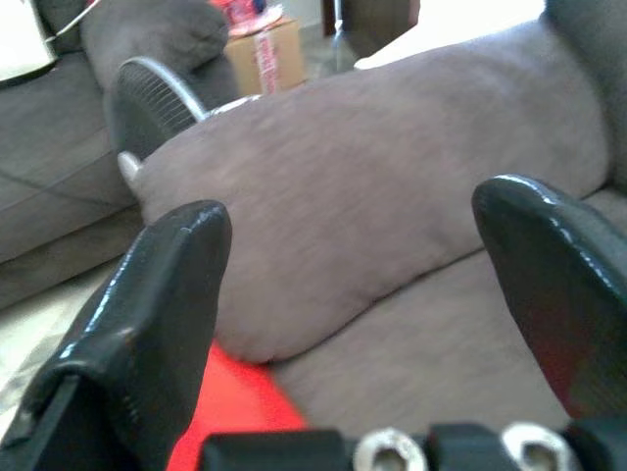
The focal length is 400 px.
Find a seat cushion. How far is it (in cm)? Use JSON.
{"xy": [62, 183], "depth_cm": 79.4}
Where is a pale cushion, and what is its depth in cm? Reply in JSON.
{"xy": [345, 177], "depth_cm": 39.0}
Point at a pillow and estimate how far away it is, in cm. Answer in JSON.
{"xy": [593, 25], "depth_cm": 49.9}
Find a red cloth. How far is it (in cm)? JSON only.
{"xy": [240, 399], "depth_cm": 34.8}
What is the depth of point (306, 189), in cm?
37.8
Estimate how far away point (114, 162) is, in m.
0.82
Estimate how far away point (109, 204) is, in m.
0.86
